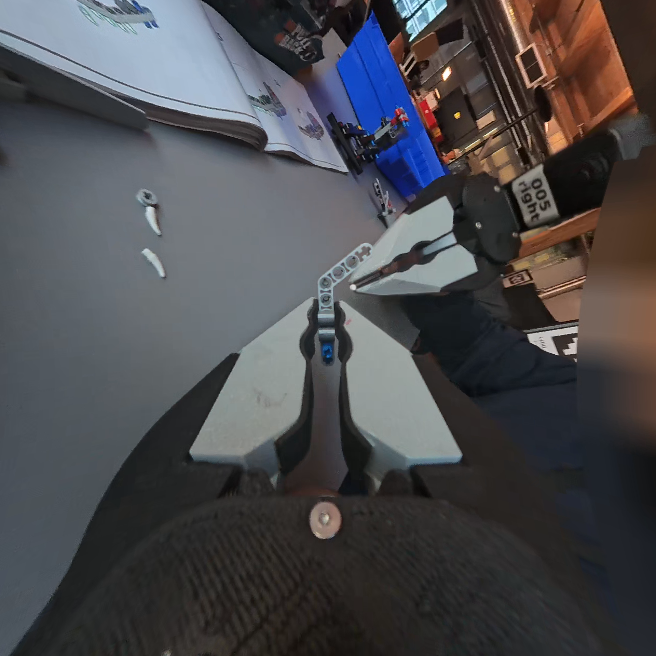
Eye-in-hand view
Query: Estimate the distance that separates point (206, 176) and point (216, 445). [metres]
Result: Just about 0.168 m.
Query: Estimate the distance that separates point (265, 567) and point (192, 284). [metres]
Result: Just about 0.125 m.
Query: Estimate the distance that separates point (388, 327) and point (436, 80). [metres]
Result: Just about 6.727 m.
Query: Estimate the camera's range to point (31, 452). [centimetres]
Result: Roughly 7.8 cm.
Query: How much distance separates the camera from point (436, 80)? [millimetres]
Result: Point (436, 80) sits about 4981 mm away.
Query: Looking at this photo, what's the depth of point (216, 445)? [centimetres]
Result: Maybe 6.7 cm.
